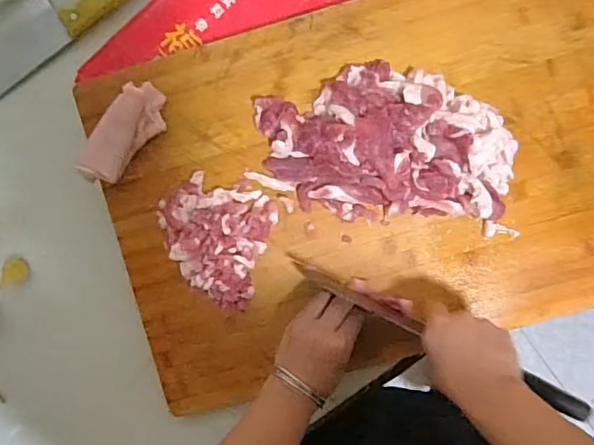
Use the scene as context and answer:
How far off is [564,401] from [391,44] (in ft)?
1.270

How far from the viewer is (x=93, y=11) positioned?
0.599m

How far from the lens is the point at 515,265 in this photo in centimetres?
55.0

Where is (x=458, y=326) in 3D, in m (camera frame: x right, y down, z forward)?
(0.142, 0.093, 0.457)

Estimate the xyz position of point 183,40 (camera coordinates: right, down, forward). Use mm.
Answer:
(-123, -196, 600)

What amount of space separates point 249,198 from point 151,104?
5.33 inches

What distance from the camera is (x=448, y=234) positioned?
0.554 m

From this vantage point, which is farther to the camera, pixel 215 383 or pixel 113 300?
pixel 113 300

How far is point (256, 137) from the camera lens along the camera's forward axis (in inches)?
22.22

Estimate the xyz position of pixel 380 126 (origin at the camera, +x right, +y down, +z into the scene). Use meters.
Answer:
(0.080, -0.090, 0.515)

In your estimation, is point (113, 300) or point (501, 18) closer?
point (501, 18)

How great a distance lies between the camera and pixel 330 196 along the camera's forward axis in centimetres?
53.3

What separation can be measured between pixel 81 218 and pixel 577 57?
559 mm

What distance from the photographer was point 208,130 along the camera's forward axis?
566 millimetres

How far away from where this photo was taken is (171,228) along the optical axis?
542mm

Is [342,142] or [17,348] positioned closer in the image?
[342,142]

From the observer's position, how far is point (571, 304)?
1.782 ft

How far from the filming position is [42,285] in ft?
2.001

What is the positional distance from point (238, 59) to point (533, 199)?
0.338m

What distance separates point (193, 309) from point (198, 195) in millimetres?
122

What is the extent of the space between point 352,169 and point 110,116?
24.6 centimetres
